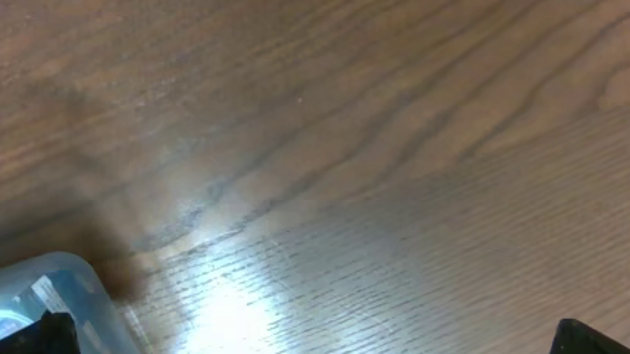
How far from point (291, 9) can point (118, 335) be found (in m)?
0.187

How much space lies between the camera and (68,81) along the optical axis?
0.225m

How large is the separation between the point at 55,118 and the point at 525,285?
0.881 ft

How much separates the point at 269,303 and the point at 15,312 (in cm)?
12.2

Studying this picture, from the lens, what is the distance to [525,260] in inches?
10.71

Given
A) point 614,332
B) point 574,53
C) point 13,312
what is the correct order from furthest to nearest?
point 614,332
point 574,53
point 13,312

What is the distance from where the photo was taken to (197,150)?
0.786 feet

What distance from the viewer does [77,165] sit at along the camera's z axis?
0.237 metres

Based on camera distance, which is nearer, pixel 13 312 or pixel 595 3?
pixel 13 312

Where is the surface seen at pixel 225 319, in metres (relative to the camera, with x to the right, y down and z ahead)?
(-0.050, 0.080, 0.267)

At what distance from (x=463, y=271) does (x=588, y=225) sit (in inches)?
2.96

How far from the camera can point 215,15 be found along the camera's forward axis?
223mm

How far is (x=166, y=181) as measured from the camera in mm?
242

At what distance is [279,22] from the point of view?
226mm

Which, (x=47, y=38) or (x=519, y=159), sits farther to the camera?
(x=519, y=159)

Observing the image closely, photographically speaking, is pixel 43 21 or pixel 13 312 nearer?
pixel 13 312

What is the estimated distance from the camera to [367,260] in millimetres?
264

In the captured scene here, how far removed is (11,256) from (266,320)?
0.139 metres

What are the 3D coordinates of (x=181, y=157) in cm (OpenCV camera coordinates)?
(-6.7, -1.0, 24.0)

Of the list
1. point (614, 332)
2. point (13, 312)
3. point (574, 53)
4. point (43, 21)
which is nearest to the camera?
point (13, 312)

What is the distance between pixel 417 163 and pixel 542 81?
7.6 centimetres

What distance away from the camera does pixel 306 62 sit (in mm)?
232

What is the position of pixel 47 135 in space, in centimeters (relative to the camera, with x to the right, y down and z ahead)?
(-13.1, -2.0, 23.1)
